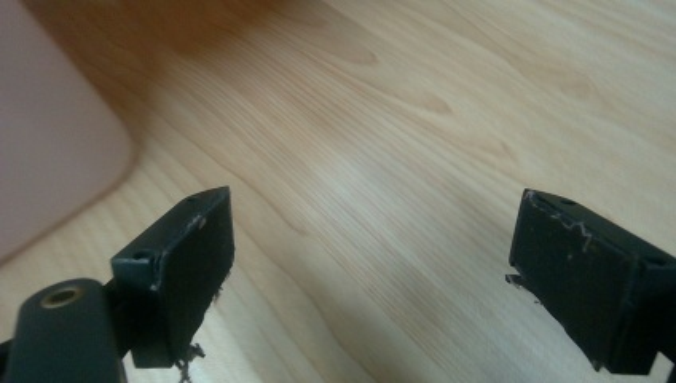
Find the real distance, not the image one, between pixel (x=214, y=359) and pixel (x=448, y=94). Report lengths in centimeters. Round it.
16

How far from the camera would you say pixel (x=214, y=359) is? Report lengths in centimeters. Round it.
12

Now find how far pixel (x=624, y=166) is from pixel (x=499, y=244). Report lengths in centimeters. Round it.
7

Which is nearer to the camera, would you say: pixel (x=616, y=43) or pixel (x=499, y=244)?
pixel (x=499, y=244)

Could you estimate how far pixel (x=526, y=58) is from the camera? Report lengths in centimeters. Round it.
19

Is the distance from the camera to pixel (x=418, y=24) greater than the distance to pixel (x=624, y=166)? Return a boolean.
True

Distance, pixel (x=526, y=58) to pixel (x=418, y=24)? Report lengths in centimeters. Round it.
6

